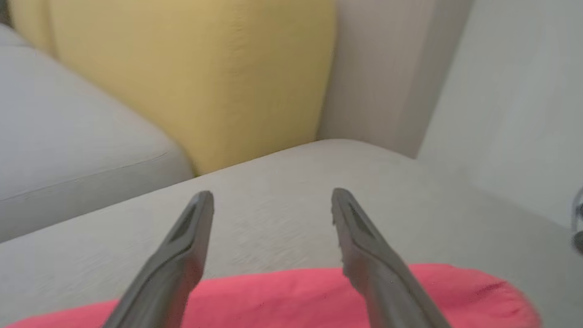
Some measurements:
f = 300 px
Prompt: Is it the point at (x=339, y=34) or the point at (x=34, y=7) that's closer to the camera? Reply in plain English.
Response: The nearer one is the point at (x=339, y=34).

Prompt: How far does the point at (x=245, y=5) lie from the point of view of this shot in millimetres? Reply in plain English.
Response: Maybe 476 mm.

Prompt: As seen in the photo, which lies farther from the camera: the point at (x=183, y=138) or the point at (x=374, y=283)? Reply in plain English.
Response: The point at (x=183, y=138) is further.

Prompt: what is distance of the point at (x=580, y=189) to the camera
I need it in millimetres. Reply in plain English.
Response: The camera is 674 mm from the point at (x=580, y=189).

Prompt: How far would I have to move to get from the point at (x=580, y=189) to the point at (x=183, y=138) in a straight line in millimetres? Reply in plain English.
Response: Roughly 867 mm in a straight line.

